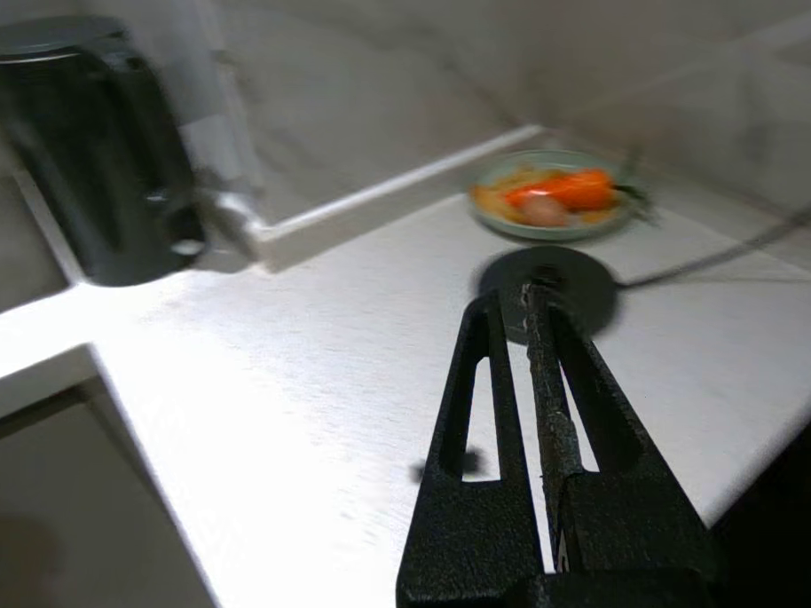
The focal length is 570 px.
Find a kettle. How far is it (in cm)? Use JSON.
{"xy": [88, 146], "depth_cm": 50.6}
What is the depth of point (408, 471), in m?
0.41
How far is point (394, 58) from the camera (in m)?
0.63
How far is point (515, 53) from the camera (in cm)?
63.1
